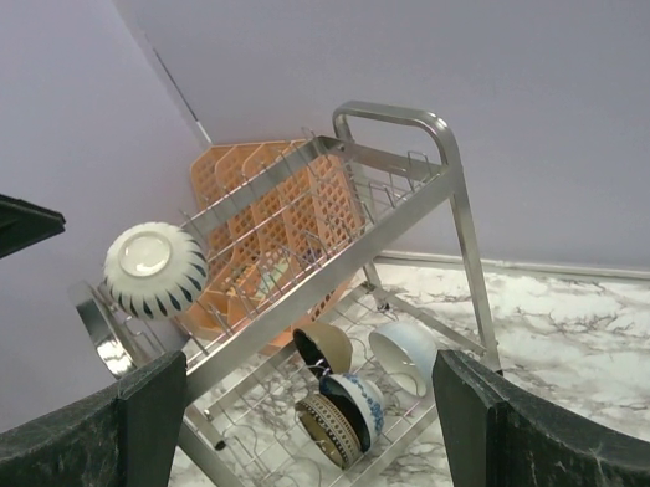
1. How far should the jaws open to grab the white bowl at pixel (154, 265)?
0.102 m.
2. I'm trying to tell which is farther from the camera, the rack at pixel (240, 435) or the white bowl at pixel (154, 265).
The rack.
